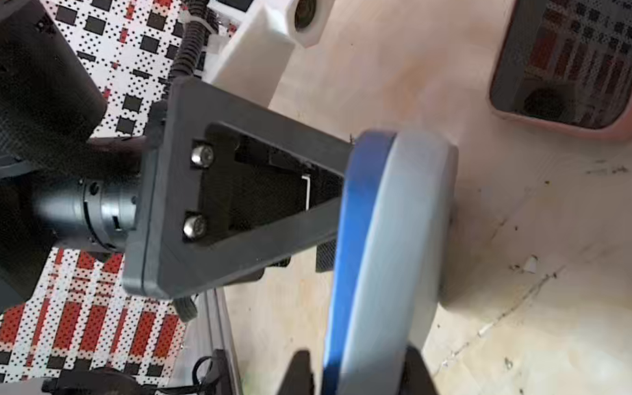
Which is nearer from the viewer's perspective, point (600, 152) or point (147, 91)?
point (600, 152)

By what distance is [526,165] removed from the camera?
0.608 ft

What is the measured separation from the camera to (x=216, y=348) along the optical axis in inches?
22.30

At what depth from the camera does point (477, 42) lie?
9.01 inches

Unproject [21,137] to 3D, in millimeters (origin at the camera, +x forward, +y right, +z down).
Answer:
(196, -120, -24)

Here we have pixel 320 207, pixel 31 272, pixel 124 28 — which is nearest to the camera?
pixel 320 207

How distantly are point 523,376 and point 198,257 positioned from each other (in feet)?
0.397

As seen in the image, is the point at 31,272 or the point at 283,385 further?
the point at 31,272

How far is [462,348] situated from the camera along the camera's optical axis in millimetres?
204

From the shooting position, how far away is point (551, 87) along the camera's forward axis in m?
0.168

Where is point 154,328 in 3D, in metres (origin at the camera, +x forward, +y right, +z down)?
(0.756, -0.240, 0.178)

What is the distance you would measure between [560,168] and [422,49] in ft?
0.444

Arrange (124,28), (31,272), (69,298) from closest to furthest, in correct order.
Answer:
(31,272)
(124,28)
(69,298)

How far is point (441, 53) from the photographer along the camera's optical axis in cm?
25.8

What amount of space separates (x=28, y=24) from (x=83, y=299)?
0.591 metres

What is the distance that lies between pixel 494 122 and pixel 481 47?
0.145ft

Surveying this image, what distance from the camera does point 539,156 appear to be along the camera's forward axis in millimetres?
180

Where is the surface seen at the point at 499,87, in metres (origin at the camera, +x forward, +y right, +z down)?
(0.194, 0.082, -0.046)

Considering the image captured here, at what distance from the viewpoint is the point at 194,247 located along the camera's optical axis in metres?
0.149

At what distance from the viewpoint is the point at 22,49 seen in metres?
0.192

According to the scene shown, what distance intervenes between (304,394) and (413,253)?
0.095ft

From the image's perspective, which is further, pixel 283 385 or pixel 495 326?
pixel 495 326
